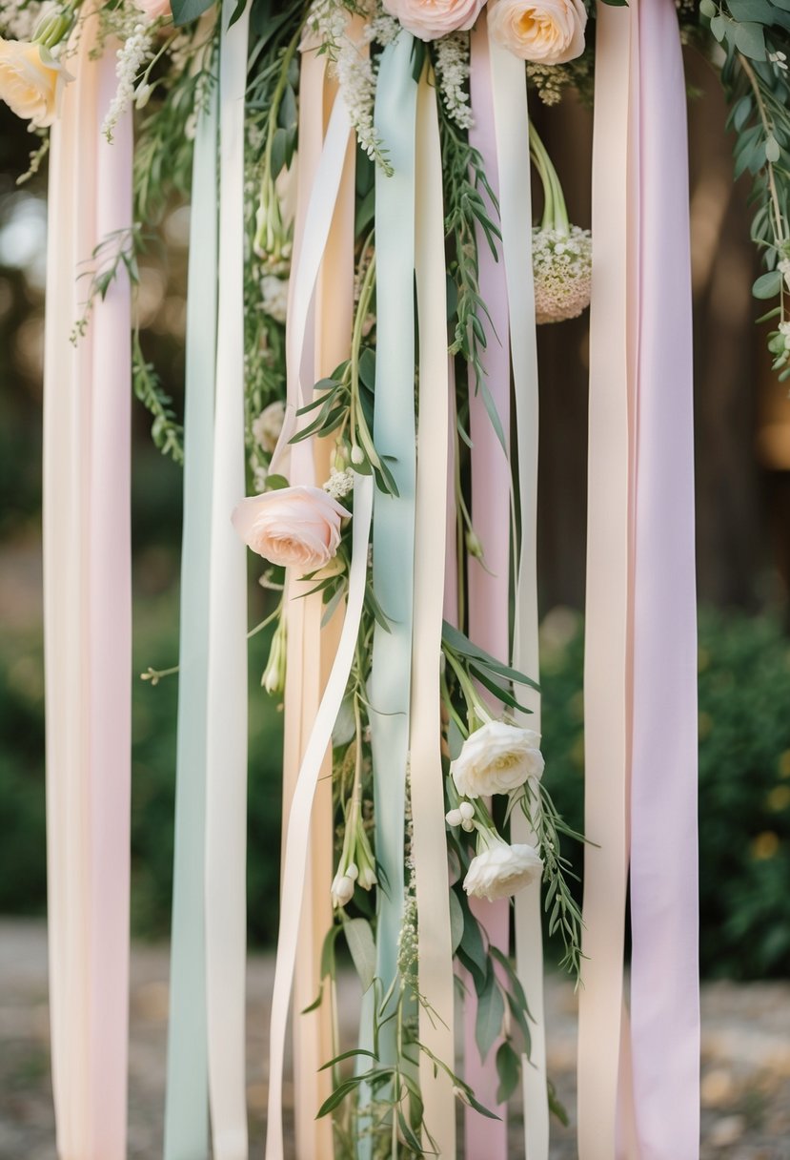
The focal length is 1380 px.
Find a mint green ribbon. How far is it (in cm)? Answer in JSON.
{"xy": [396, 506], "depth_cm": 90.8}
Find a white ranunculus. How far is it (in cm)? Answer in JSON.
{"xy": [497, 760], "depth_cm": 84.7}
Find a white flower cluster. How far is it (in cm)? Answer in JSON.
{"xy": [128, 74], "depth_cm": 88.3}
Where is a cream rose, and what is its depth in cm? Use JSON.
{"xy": [292, 527], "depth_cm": 84.9}
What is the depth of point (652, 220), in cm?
91.9
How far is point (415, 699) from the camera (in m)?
0.907
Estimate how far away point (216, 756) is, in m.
0.945
